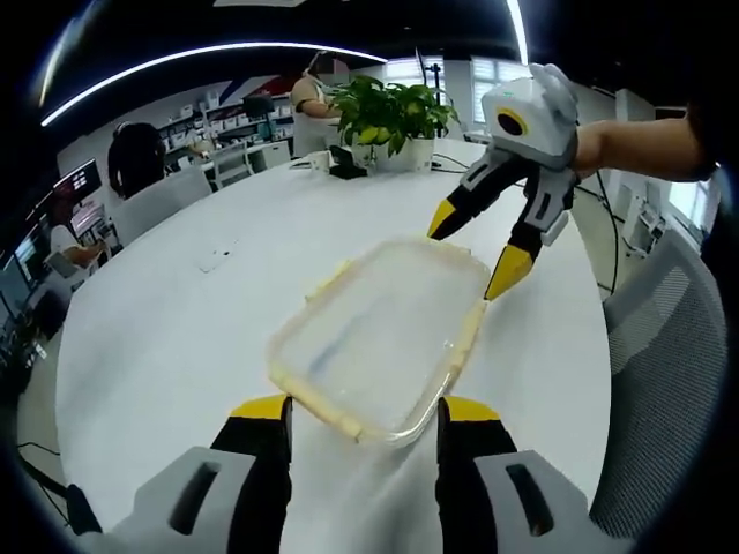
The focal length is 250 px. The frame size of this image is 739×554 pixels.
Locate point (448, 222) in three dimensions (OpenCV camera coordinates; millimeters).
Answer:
(80, -61, 223)

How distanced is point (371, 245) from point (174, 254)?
0.440 metres

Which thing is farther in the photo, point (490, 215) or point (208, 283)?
point (490, 215)

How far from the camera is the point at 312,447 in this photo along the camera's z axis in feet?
0.502

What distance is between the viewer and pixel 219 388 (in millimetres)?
191

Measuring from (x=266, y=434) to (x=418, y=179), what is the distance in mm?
693

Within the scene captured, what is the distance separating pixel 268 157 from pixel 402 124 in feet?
9.372

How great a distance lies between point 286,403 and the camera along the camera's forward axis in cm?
9.8

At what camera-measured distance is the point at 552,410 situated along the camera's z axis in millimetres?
148

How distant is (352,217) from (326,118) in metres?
1.185

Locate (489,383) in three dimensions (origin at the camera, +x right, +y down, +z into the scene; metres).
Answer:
(0.108, 0.087, 0.183)

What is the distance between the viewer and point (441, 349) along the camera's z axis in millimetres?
181

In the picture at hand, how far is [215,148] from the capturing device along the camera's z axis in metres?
3.495

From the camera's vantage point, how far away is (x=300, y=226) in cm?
43.8

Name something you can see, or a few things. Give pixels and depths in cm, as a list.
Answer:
- white round tabletop (173, 335): 24.3 cm

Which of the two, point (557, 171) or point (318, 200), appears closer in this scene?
point (557, 171)

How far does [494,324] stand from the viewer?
0.233 m

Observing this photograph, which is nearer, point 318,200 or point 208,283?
point 208,283
